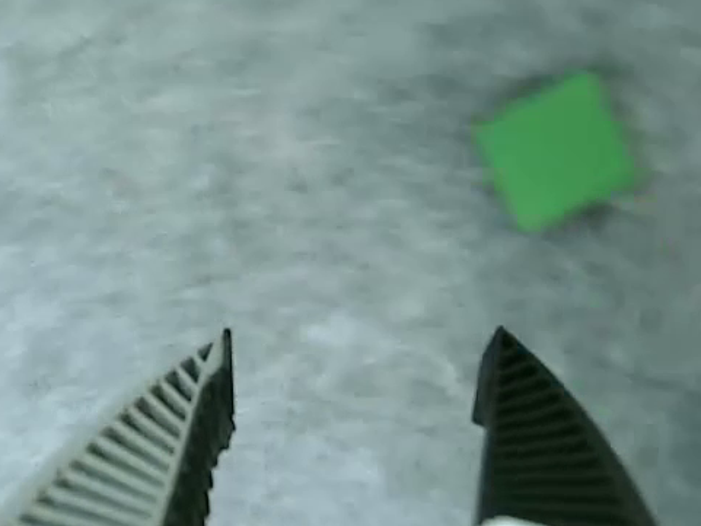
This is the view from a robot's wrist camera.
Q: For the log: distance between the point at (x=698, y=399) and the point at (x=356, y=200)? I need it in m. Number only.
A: 0.124
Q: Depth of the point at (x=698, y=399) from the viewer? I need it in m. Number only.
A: 0.214
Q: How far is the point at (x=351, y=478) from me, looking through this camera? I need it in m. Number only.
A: 0.219
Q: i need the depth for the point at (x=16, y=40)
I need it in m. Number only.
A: 0.200
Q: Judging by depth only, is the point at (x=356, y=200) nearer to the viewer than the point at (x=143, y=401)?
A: no
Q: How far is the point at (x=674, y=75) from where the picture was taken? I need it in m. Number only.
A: 0.199
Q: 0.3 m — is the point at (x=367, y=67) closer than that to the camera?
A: yes
